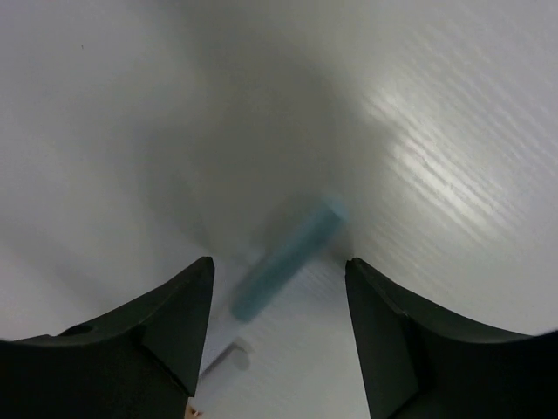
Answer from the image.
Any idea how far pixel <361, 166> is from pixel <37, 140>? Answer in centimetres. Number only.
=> 13.9
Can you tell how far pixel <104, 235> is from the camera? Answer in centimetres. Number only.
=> 16.1
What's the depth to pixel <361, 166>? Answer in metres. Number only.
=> 0.138
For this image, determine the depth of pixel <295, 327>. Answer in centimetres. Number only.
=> 16.9
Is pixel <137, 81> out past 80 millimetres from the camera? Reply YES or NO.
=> YES
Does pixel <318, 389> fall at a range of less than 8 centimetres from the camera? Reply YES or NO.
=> NO
